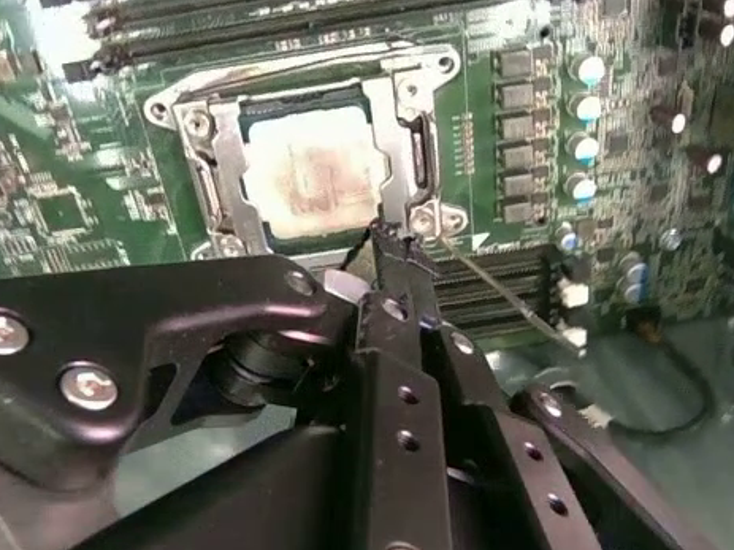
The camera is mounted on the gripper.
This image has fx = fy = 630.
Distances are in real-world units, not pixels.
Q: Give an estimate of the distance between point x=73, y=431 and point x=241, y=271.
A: 0.05 m
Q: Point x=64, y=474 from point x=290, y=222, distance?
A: 0.16 m
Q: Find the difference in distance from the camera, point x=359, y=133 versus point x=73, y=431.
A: 0.14 m
